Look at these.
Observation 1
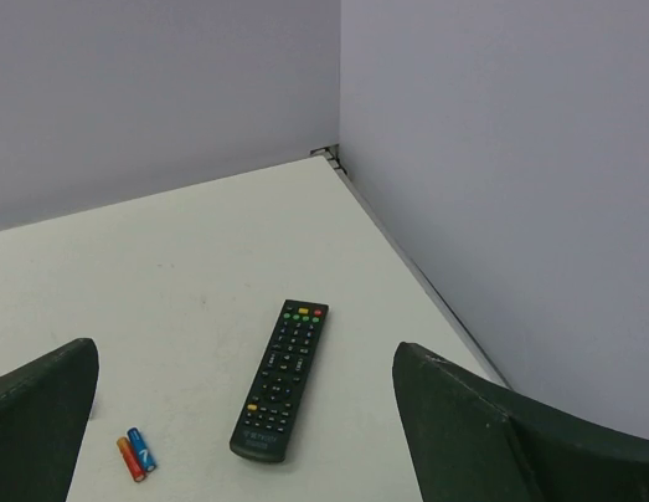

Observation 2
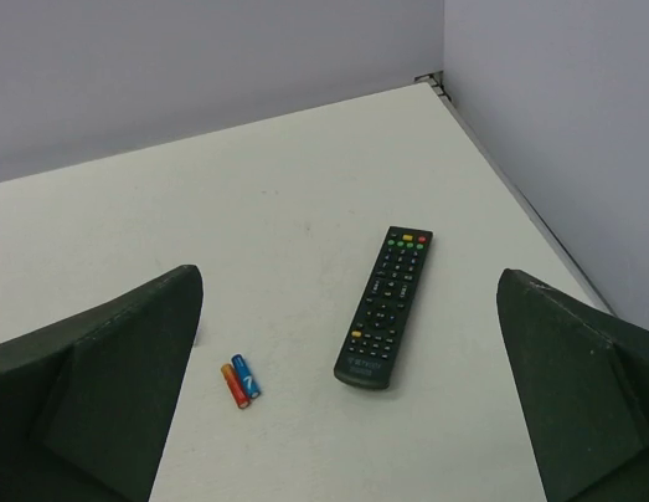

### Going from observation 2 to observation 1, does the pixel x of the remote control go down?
Yes

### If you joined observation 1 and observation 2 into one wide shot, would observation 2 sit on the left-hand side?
Yes

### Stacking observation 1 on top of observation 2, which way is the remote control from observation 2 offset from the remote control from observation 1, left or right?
Right

